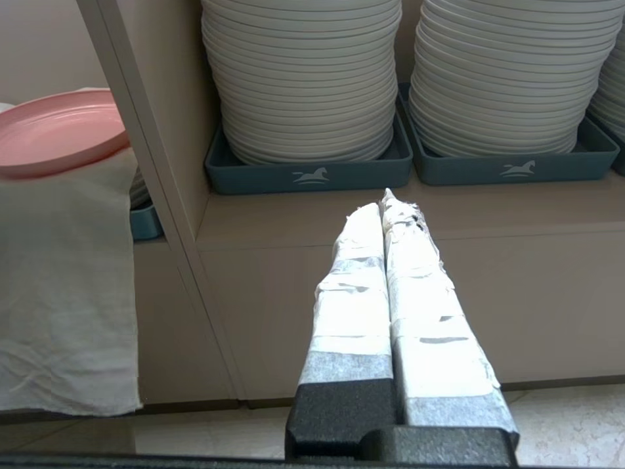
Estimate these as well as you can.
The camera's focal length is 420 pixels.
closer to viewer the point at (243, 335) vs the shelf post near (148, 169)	shelf post near (148, 169)
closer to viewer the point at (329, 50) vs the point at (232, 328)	point at (329, 50)
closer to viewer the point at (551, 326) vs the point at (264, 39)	point at (264, 39)
